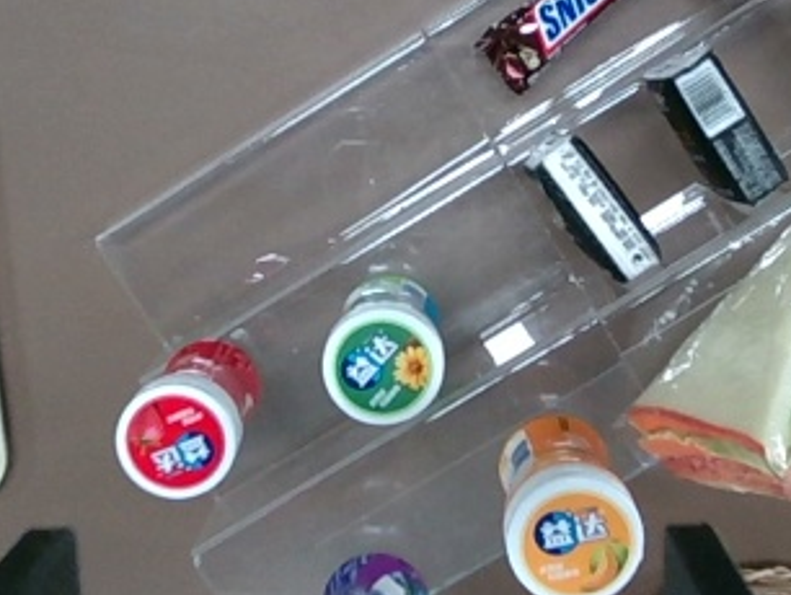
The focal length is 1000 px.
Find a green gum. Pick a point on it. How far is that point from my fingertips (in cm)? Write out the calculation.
Where the fingertips would meet: at (380, 535), depth ≈ 15.5 cm
Green gum: at (386, 360), depth ≈ 44.9 cm
Forward = object depth - fingertip depth = 44.9 - 15.5 = 29.4 cm
Right of the fingertips ≈ -1.6 cm
Down from the fingertips ≈ 2.2 cm
Straight-line distance = √(forward² + right² + down²) = √(29.4² + (-1.6)² + 2.2²) = 29.5 cm
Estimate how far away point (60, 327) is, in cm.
61.9
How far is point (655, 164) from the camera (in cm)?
59.9
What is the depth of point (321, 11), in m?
0.60
